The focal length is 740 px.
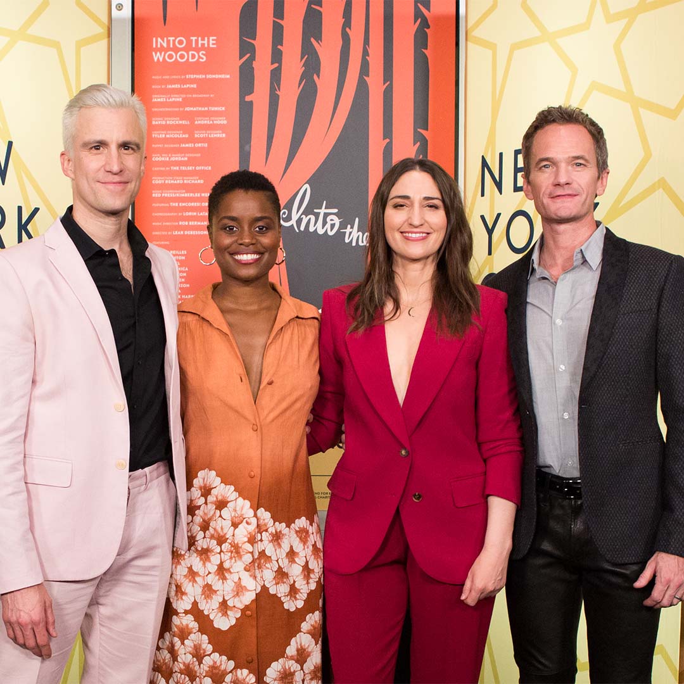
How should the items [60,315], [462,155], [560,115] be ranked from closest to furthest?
[60,315] < [560,115] < [462,155]

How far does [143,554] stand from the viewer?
7.04 feet

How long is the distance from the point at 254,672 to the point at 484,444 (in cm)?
97

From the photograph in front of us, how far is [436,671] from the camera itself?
213cm

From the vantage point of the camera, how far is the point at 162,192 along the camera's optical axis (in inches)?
132

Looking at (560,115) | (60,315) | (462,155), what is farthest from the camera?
(462,155)

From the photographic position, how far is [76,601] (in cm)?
203

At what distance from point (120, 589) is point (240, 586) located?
344 millimetres

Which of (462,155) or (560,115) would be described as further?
(462,155)

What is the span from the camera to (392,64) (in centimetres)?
331

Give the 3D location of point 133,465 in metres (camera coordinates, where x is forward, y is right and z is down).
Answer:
(2.11, -0.59, 0.35)

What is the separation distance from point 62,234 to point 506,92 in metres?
2.10

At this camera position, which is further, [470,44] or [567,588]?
[470,44]

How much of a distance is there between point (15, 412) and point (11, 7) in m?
2.28

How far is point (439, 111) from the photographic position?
329cm

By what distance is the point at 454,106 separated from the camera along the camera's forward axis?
328cm

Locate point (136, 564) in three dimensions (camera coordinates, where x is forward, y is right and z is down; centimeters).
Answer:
(214, -59, 64)

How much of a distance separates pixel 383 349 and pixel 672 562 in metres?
0.99

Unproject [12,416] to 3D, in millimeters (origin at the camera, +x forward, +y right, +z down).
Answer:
(1860, -827, 187)

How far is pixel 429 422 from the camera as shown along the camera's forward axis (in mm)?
2133

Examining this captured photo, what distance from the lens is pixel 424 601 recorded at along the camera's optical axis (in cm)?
213

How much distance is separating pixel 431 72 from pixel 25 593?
8.56 ft

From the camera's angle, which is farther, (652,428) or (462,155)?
(462,155)
